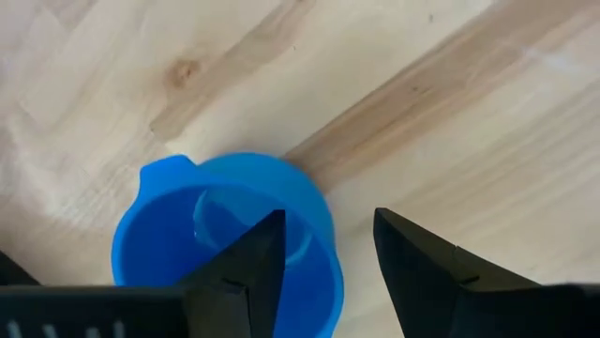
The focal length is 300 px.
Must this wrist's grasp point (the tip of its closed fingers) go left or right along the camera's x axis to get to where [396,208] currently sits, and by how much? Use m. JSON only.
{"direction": "right", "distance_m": 0.035}

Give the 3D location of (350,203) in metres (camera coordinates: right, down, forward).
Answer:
(0.023, 0.015, 0.145)

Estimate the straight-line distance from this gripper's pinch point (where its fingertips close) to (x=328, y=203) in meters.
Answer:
0.04

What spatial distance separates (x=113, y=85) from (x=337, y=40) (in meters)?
0.10

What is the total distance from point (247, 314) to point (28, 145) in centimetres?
14.8

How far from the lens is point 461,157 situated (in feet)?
0.44

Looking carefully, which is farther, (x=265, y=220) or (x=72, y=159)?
(x=72, y=159)

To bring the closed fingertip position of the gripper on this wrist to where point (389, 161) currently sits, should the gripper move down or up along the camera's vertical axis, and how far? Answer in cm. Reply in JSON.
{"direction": "up", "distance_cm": 2.4}

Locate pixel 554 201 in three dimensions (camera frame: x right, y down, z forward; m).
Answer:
(0.117, 0.014, 0.139)

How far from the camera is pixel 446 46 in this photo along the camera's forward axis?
118mm

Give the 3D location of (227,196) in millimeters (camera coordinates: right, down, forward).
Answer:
(-35, 11, 142)

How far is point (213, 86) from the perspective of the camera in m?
0.13

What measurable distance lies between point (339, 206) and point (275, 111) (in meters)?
0.05

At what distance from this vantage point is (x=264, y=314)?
7.5 centimetres

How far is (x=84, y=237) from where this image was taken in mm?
160

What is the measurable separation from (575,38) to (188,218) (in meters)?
0.17

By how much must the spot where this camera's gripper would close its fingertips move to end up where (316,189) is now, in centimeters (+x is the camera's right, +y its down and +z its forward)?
(-0.4, -1.1, 2.7)

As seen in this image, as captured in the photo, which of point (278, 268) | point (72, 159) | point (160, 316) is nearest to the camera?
point (160, 316)

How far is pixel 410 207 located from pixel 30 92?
0.18 m

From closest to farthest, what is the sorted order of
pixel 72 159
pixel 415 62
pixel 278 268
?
pixel 278 268, pixel 415 62, pixel 72 159

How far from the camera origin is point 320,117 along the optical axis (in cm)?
13.1

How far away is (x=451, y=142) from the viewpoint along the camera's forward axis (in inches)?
5.18

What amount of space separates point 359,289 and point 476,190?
78mm

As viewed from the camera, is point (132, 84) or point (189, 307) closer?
point (189, 307)

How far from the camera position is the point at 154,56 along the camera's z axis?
12.4 centimetres

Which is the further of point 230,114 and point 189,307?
point 230,114

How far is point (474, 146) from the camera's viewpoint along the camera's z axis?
0.432 feet
